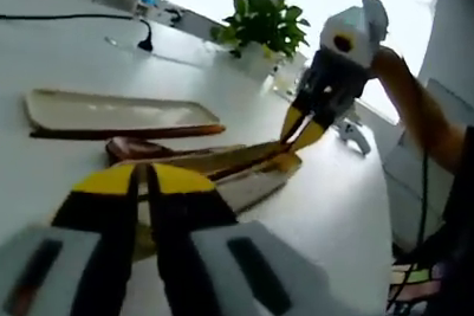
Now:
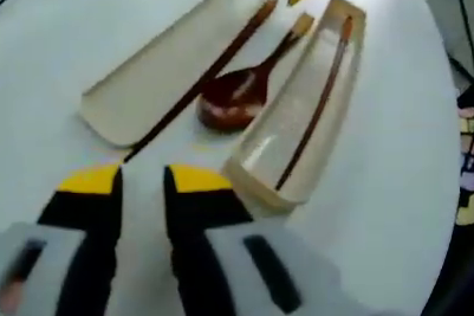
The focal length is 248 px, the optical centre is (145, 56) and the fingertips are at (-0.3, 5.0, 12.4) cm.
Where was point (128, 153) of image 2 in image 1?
[35, 130]
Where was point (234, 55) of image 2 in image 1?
[166, 138]
